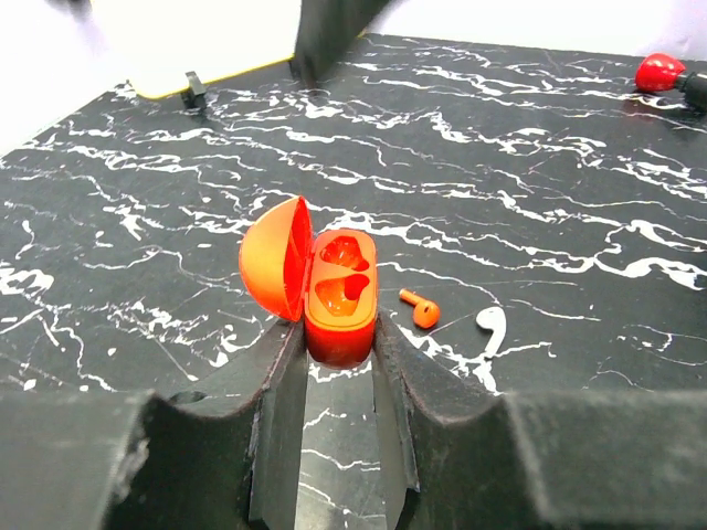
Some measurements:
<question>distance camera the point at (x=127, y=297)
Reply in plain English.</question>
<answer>Measured from the camera, the point at (x=127, y=297) is 30.5 centimetres away.</answer>
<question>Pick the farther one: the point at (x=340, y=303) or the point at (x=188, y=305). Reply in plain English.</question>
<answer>Of the point at (x=340, y=303) and the point at (x=188, y=305), the more distant from the viewpoint is the point at (x=188, y=305).</answer>
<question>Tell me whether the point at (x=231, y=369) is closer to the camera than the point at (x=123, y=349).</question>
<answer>Yes</answer>
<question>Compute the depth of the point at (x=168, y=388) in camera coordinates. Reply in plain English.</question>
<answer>Measured from the camera, the point at (x=168, y=388) is 25.4 centimetres away.</answer>
